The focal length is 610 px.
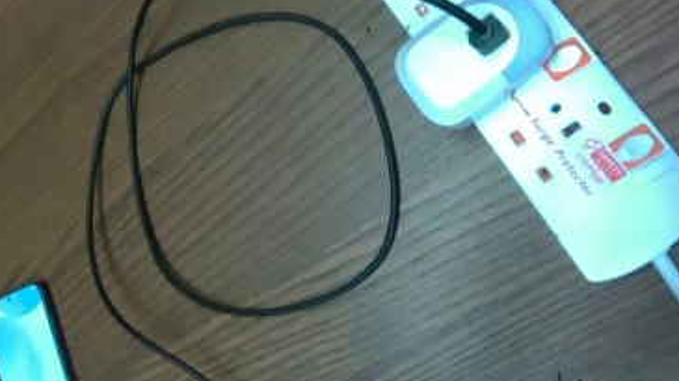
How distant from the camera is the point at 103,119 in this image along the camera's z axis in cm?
43.4

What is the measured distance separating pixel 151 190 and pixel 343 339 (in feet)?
0.56

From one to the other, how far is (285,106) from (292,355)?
0.529 feet

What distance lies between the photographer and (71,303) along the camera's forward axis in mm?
445

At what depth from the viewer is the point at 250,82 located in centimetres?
40.0

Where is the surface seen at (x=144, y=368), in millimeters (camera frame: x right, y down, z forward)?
(-143, 131, 424)

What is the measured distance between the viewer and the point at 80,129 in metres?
0.44

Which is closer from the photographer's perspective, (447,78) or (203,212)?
(447,78)

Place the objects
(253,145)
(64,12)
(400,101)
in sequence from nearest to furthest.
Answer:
(400,101) → (253,145) → (64,12)

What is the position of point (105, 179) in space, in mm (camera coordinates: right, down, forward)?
(-177, -9, 437)

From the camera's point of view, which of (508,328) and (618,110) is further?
(508,328)

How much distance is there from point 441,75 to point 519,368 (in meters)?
0.17

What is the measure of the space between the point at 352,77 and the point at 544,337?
0.18 metres

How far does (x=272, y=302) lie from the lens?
0.39m

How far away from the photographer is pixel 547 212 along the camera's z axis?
318 mm

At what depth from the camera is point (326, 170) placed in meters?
0.38

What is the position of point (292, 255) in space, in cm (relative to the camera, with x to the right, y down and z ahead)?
(-3.1, 4.2, 38.9)

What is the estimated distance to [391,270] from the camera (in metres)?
0.37

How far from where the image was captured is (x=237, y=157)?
403 mm

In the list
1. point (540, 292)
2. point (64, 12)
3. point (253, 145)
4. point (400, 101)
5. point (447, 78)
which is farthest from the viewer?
point (64, 12)

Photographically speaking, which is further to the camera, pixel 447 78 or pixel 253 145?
pixel 253 145

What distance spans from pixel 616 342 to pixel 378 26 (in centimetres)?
21.8

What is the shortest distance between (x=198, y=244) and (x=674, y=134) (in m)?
0.28
